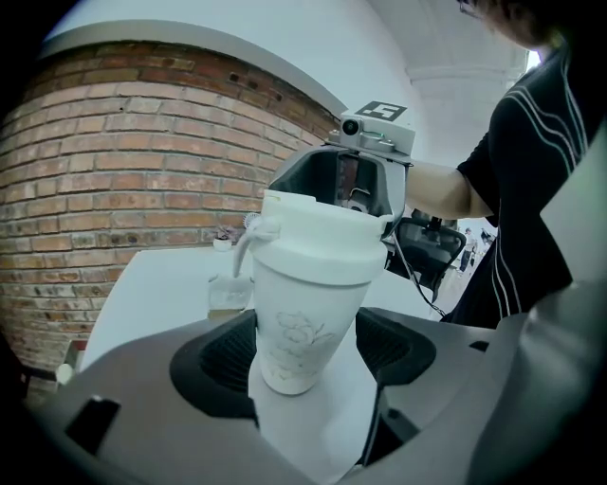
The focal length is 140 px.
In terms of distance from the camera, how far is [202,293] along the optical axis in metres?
0.245

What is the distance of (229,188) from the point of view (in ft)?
1.466

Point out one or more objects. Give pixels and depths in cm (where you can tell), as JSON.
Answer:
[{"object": "white bottle", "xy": [302, 326], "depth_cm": 6.6}, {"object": "small clear bottle", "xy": [228, 294]}]

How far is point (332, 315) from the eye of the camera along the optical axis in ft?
0.209

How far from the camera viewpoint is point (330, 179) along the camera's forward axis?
0.151m

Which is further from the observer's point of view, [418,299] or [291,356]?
[418,299]

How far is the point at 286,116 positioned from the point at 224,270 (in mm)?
624

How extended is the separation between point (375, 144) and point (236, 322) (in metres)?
0.196

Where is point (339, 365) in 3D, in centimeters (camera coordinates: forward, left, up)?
(16.1, -4.9, -17.2)

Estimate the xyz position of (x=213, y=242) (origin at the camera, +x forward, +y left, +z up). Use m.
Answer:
(0.427, 0.296, 0.001)

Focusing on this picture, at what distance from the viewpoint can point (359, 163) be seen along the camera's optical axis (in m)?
0.133

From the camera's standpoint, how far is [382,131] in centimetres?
12.2

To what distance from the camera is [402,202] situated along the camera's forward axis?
0.085 metres

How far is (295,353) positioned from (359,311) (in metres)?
0.047

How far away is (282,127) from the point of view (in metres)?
0.485

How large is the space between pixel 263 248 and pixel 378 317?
6.7 centimetres

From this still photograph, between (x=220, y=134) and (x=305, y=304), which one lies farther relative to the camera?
(x=220, y=134)
